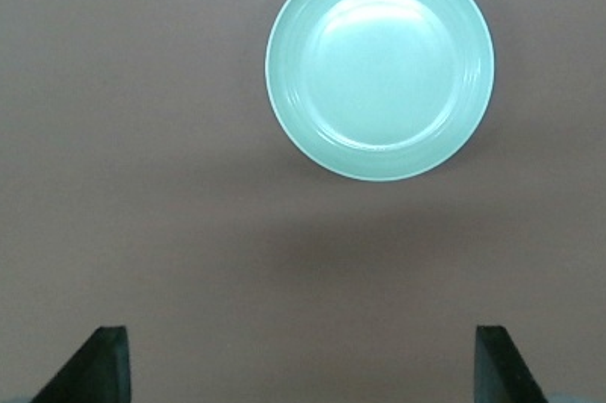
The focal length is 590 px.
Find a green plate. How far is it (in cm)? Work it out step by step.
Location: (377, 53)
Edge pixels: (265, 66), (493, 66)
Size in pixels = 493 - 265 = 228 px
Real size ~ 19.6 cm
Depth = focal length * real size / size in pixels = 590 * 19.6 / 228 = 50.7 cm
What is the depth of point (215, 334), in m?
0.569
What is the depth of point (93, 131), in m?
0.545
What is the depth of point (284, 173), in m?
0.546
